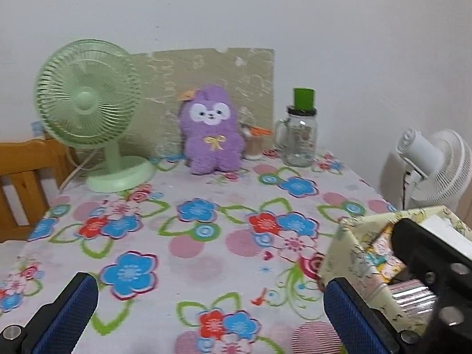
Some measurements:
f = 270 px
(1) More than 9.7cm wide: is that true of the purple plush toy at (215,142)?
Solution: yes
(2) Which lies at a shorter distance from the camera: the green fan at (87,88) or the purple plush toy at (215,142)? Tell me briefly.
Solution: Looks like the green fan.
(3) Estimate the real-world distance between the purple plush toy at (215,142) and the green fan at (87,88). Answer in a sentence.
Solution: I get 29.8cm.
